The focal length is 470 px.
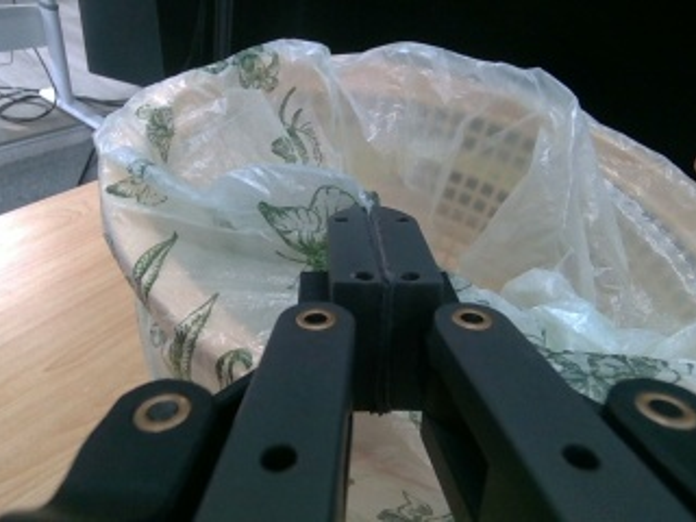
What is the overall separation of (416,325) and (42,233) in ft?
1.684

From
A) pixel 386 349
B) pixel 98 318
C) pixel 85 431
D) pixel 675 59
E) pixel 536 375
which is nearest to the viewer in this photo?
pixel 536 375

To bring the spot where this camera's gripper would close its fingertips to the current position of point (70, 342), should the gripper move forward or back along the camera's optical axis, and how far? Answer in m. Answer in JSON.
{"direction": "forward", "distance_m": 0.284}

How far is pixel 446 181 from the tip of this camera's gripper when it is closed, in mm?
183

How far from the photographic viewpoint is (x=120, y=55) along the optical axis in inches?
72.18

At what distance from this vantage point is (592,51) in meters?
1.044

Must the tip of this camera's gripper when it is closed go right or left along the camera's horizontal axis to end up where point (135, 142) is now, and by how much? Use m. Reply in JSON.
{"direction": "left", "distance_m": 0.082}

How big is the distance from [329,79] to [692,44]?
932 mm

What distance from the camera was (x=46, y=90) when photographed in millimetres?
1907

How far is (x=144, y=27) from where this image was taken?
5.553 feet

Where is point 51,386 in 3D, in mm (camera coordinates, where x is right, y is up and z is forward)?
(-231, -97, 359)

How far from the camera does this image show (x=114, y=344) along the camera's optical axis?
0.400 meters

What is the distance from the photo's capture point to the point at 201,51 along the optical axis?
1734 mm

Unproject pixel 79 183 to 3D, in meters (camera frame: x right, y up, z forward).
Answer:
(-0.894, 0.257, 1.547)

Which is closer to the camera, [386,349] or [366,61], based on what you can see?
[386,349]

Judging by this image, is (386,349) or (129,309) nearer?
(386,349)

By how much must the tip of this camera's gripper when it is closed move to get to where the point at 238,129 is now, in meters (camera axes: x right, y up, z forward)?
(-0.055, 0.058, 0.117)

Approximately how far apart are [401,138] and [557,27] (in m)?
1.051

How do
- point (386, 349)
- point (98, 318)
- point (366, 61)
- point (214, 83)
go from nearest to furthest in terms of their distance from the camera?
point (386, 349) < point (214, 83) < point (366, 61) < point (98, 318)

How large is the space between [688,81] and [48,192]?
170.6 centimetres

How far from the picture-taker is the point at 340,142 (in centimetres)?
25.9

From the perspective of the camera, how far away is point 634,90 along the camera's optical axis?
991 millimetres

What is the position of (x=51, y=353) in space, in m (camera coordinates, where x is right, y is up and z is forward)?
(-0.243, -0.076, 0.380)

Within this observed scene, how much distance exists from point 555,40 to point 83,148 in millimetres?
1573

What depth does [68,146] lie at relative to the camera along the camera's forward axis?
1689 mm

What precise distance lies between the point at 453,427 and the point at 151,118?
0.562 ft

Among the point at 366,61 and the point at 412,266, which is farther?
the point at 366,61
